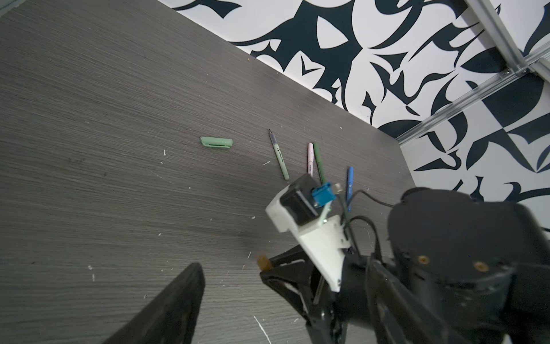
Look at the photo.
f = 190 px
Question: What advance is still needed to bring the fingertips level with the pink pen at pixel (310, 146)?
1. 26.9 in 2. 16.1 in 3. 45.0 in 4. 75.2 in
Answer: 2. 16.1 in

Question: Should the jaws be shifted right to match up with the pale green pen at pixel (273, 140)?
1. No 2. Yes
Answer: 1. No

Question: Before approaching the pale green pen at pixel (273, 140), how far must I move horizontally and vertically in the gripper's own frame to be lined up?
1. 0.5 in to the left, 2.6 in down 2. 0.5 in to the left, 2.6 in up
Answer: 1. 0.5 in to the left, 2.6 in down

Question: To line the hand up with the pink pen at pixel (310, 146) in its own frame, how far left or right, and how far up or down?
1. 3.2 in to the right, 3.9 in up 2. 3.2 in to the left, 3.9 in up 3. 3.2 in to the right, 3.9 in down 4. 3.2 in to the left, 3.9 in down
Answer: 3. 3.2 in to the right, 3.9 in down

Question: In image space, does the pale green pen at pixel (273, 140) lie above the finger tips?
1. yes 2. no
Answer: 1. yes

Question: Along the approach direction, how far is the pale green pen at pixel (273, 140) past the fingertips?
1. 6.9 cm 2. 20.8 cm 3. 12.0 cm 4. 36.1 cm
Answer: 4. 36.1 cm

